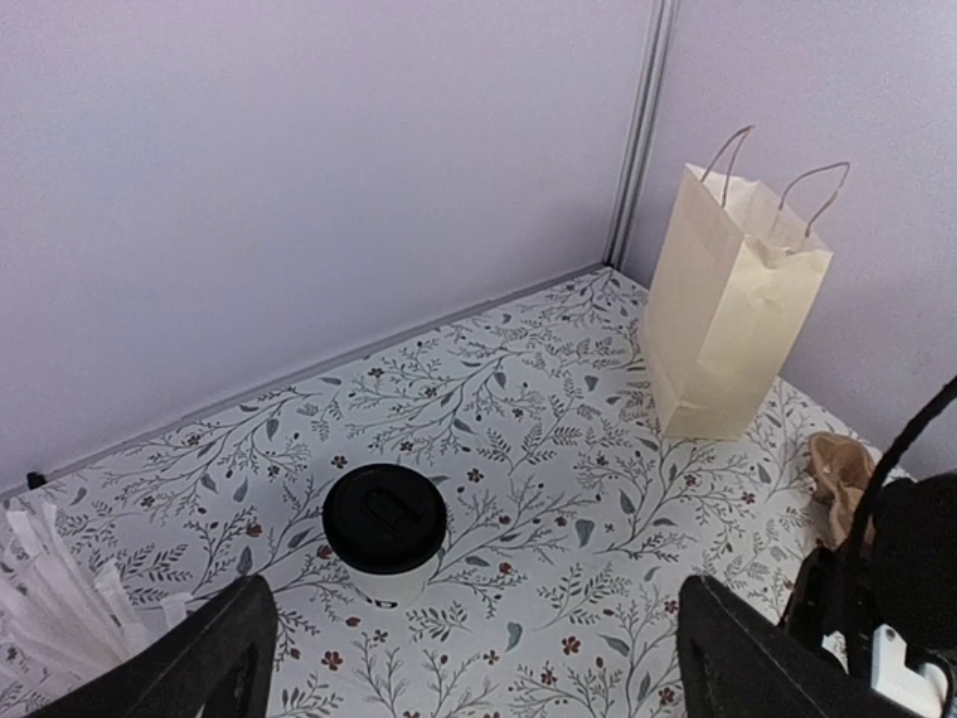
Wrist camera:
(1) How wide do my fingers need to spread to hold the black lid near (383,512), in meters? No need to be exact.
Solution: 0.09 metres
(2) Find the distance between the black lid near (383,512) and the camera. I need it in meters. No need to be exact.
Solution: 0.34 metres
